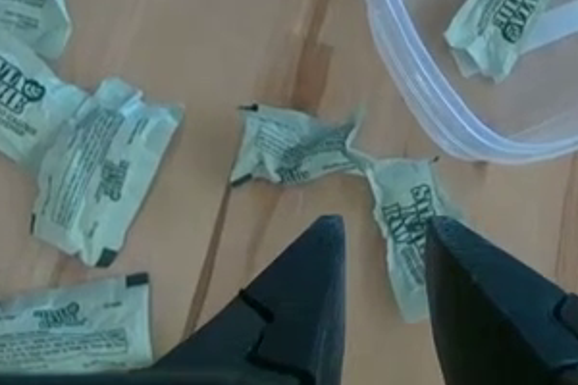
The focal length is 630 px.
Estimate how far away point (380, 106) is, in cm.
22.4
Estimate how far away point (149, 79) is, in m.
0.211
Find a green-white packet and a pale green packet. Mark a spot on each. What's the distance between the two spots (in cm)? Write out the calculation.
Green-white packet: at (108, 147), depth ≈ 19.5 cm
Pale green packet: at (293, 147), depth ≈ 20.5 cm
Offset across the image ≈ 5.7 cm
Depth offset = 20.5 - 19.5 = 1.0 cm
Total distance = √(offset across the image² + depth offset²) = √(5.7² + 1.0²) = 5.8 cm
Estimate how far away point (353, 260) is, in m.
0.209
